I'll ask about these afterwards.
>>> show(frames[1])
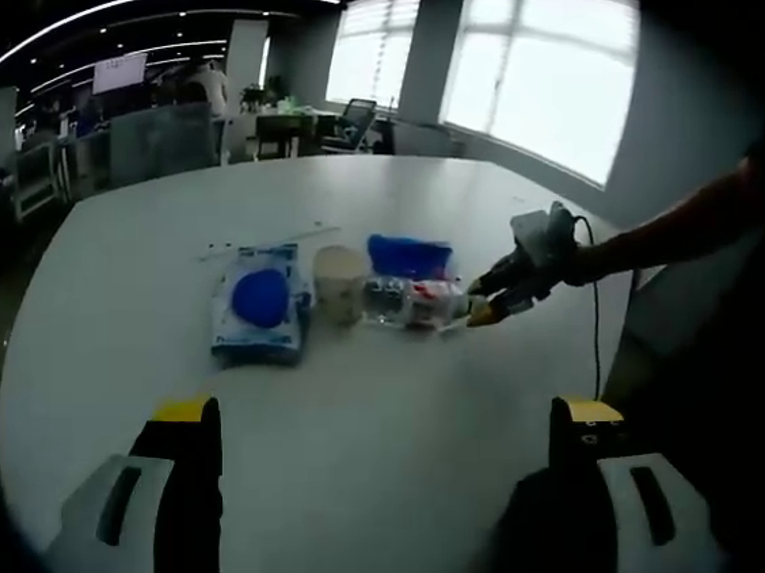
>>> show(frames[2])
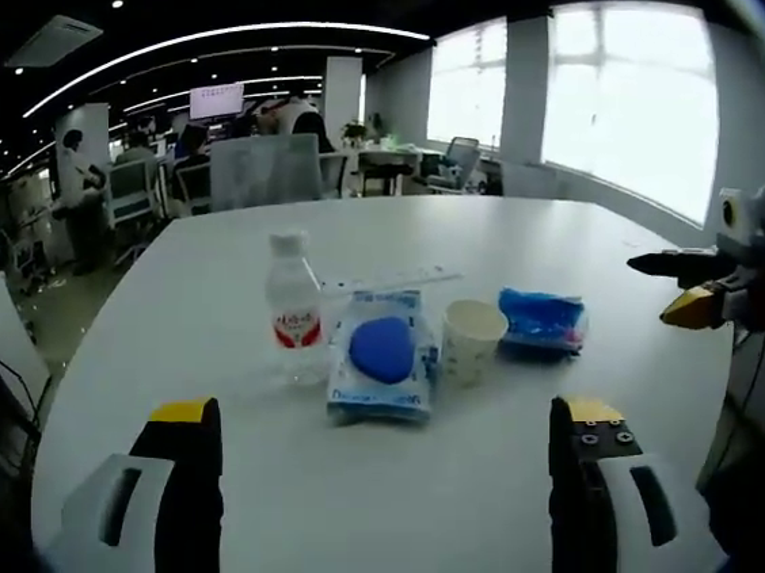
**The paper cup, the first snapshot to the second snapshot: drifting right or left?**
Right.

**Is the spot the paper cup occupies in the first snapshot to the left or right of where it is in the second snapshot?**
Left.

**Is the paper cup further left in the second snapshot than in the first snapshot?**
No.

